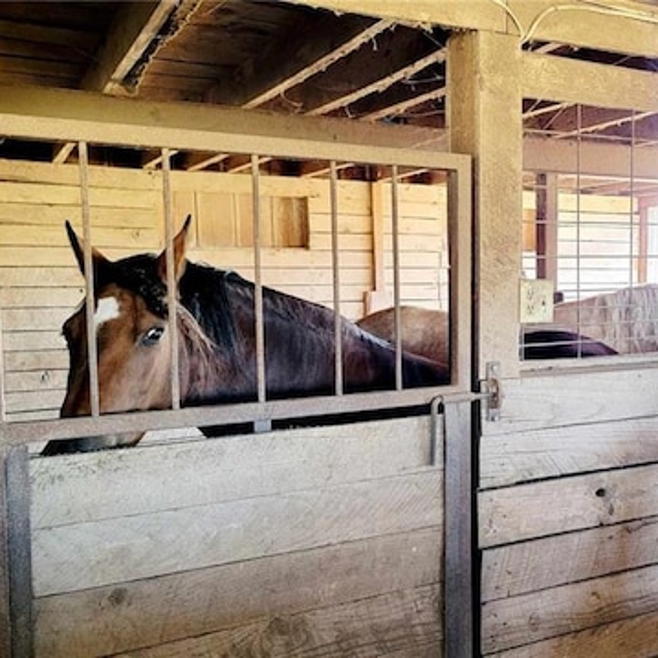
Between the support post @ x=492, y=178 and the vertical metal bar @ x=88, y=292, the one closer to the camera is the vertical metal bar.
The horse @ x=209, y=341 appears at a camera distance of 2.63 metres.
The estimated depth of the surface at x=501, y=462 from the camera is 2.62 metres.
